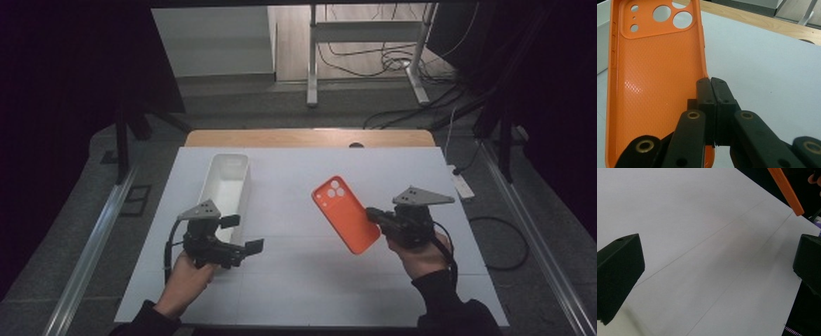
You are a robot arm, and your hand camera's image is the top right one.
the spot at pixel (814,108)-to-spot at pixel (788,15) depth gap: 126.8 cm.
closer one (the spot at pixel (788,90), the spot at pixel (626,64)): The spot at pixel (626,64).
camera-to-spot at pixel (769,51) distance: 35.0 cm.
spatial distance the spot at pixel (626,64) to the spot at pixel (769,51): 29.6 cm.
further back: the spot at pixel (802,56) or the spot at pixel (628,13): The spot at pixel (802,56).
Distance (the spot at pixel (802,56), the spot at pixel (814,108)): 12.4 cm.
